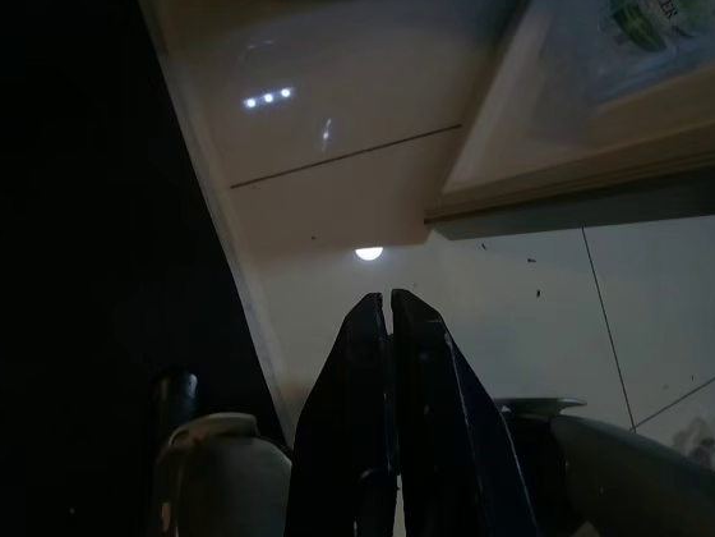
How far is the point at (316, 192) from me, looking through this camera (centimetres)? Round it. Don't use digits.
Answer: seventy-one centimetres
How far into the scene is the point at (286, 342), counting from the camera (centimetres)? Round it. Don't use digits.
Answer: sixty-eight centimetres
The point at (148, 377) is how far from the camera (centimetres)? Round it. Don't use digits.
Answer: sixty-two centimetres
